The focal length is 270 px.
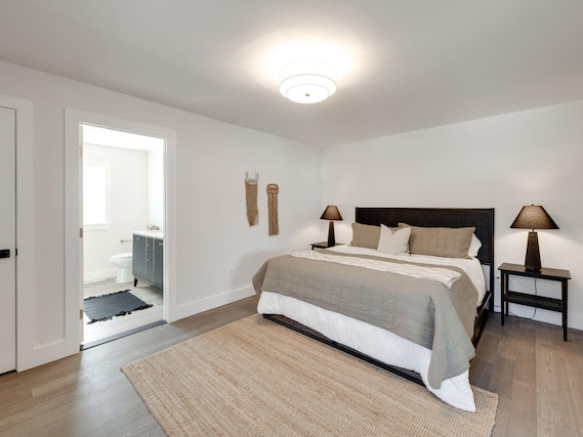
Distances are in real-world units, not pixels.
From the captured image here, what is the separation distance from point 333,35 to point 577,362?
3168mm

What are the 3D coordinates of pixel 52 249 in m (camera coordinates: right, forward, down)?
(-2.04, 2.42, 0.26)

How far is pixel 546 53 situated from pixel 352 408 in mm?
2814

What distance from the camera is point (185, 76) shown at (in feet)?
7.67

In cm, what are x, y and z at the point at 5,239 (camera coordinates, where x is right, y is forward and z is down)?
(-222, 221, 17)

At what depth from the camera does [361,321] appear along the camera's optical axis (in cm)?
223

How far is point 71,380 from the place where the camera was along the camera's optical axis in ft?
6.97

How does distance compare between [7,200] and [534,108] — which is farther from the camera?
[534,108]

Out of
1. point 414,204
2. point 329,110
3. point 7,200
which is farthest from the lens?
point 414,204

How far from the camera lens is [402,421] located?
163cm

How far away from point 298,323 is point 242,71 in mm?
2507

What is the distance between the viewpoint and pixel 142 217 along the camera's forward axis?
17.7 ft

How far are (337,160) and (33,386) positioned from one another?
455cm

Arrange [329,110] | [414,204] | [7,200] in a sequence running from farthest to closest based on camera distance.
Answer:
[414,204] > [329,110] > [7,200]

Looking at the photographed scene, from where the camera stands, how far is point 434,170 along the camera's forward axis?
3.74 metres

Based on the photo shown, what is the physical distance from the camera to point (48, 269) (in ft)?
7.88

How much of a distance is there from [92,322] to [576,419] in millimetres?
4237

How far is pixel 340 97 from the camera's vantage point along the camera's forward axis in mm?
2723

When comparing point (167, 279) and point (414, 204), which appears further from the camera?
point (414, 204)

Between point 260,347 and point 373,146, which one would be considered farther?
point 373,146

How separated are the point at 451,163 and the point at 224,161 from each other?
3.03 m

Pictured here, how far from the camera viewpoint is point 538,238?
2.92 m

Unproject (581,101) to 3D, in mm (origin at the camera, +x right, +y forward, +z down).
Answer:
(2995, 2701, -1206)
